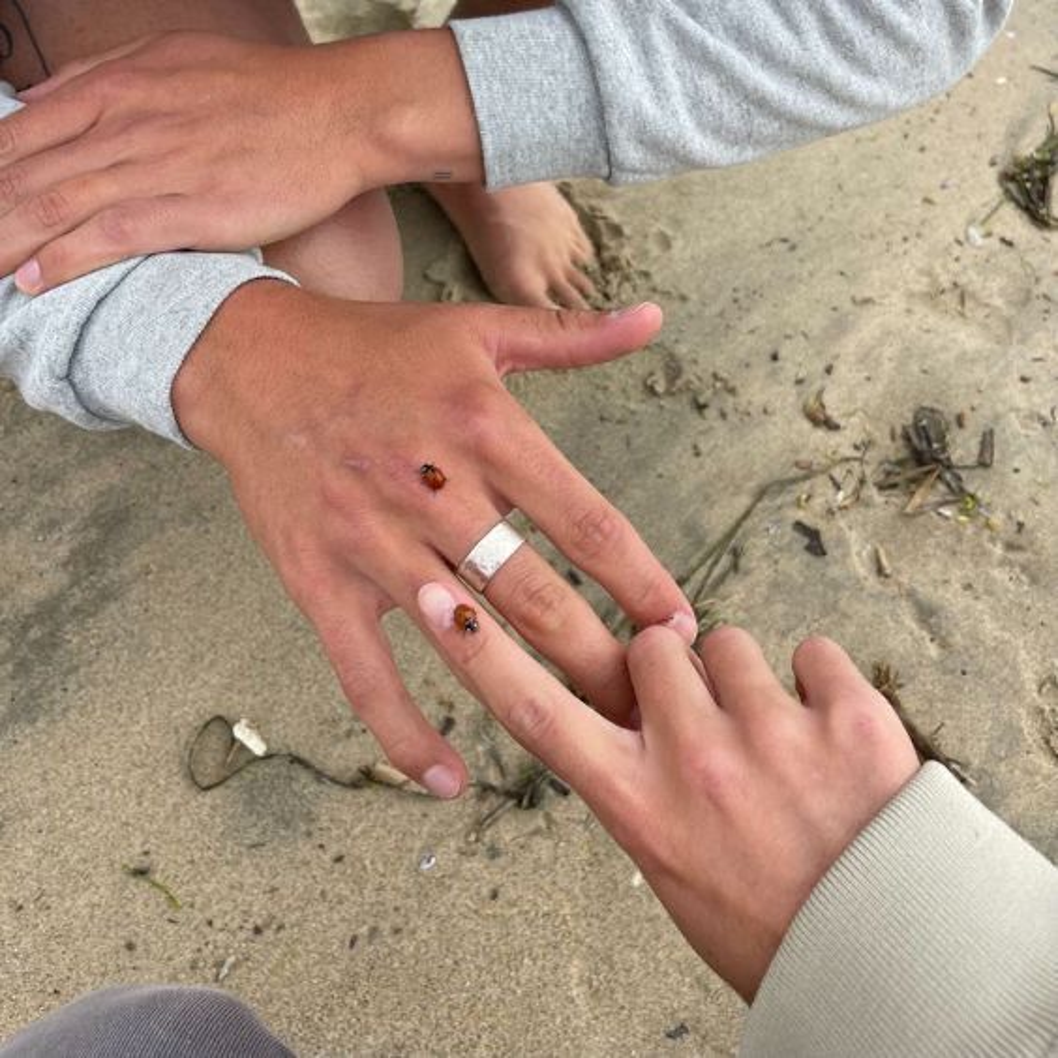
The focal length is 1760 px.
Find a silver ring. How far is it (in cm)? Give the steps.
Position in the image: (488, 556)
Opposite edges: (464, 582), (513, 529)
Size in the image = √((513 − 464)² + (582 − 529)²) = 72 px
Real size ≈ 2.1 cm
Distance from the camera = focal length × real size ÷ size in the image = 1760 × 2.1 ÷ 72 = 51.3 cm
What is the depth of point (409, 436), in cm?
52.1
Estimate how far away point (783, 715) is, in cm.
50.1
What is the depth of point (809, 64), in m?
0.575
